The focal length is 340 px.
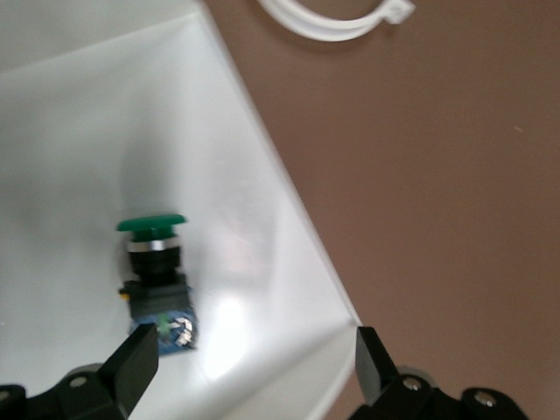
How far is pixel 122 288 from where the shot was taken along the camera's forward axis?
213 millimetres

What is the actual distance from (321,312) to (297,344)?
3.0 cm

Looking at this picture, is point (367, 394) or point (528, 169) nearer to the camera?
point (367, 394)

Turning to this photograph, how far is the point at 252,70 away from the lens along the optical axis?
0.31 metres

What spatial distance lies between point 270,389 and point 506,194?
1.119 ft

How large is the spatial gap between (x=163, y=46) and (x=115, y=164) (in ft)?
0.28

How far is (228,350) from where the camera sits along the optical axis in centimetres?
23.7

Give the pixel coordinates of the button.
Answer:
(153, 271)

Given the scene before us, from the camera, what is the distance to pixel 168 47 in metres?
0.23

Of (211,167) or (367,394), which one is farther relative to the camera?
(211,167)

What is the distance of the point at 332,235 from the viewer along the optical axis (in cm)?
32.6

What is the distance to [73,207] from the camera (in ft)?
0.68

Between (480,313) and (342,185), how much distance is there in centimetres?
22.0

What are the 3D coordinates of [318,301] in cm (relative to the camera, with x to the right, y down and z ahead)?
(2.8, 7.0, 26.1)

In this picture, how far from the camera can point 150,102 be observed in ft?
0.73

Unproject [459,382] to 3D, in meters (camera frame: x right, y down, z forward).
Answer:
(0.193, 0.187, 0.365)

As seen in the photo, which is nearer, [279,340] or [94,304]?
[94,304]

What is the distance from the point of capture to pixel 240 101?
0.25 meters
